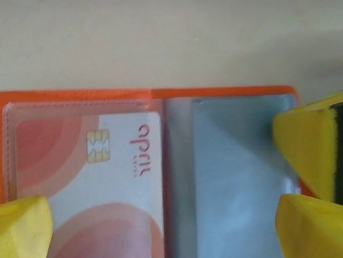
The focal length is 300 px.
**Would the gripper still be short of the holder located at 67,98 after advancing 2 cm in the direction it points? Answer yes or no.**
Yes.

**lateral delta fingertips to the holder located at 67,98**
3.8 cm to the left.

